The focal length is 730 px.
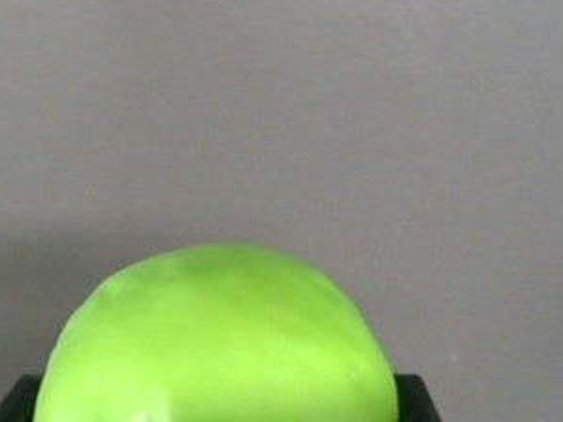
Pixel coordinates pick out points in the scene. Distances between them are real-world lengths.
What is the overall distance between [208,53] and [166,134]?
53 mm

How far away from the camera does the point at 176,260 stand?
0.467ft

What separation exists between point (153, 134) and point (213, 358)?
31.4cm

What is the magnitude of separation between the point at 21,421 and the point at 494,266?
352mm

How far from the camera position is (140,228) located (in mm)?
432

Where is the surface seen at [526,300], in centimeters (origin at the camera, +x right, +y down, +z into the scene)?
(14.7, 5.3, 44.9)

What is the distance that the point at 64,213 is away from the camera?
429mm

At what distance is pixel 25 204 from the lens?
42.7 cm

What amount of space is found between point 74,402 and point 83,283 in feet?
1.069

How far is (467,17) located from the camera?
0.414 meters

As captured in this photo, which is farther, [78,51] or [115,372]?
[78,51]

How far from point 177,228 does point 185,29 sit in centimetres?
11.7

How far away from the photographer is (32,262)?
43.5cm

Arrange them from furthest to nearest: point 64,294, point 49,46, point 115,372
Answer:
point 64,294 → point 49,46 → point 115,372

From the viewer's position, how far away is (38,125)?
0.418m

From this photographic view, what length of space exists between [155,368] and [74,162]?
32.3 cm

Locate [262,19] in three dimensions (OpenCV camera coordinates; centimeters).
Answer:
(-1.1, -10.9, 41.0)

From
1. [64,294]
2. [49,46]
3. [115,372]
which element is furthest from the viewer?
[64,294]

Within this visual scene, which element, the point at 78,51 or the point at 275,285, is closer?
the point at 275,285

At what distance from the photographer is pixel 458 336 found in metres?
0.452

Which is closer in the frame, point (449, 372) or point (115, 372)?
point (115, 372)

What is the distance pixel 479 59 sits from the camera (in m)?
0.419

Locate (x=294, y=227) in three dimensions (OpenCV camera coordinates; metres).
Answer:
(0.007, 0.009, 0.435)
